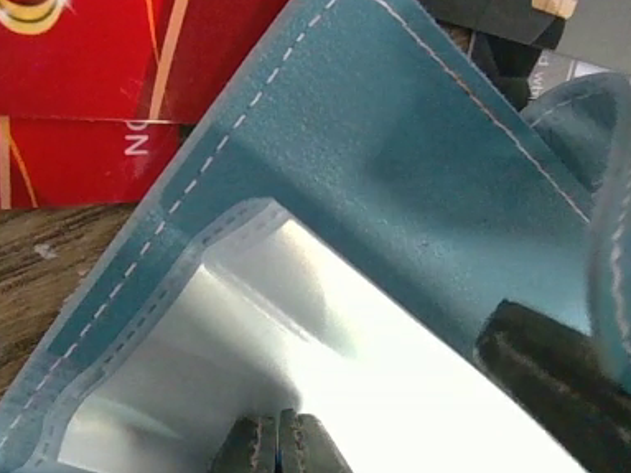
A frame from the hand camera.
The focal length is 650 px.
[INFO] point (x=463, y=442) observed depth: 110 millimeters
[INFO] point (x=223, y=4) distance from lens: 68 millimeters
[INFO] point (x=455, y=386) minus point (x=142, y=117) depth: 33 millimeters
